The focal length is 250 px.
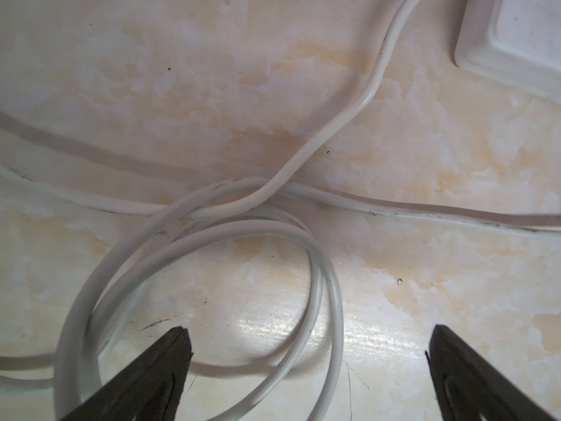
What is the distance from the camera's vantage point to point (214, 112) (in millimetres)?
143

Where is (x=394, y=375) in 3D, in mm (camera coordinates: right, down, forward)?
(74, 98, 157)

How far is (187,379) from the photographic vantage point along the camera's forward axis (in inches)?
6.25

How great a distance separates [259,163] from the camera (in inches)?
5.72

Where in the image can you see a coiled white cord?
(215, 234)

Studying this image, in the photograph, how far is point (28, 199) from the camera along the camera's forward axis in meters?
0.150

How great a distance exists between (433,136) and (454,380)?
0.391 feet

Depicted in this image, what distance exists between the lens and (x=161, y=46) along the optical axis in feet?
0.458

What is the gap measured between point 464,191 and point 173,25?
0.190m

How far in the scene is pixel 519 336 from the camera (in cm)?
15.3

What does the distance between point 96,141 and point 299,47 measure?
0.396 feet

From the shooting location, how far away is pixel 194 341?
156mm

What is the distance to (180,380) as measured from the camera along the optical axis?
0.098 metres

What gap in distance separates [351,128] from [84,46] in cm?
14.9

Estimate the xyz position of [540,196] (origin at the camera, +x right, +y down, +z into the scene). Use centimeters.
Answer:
(16.8, -0.8, 14.4)
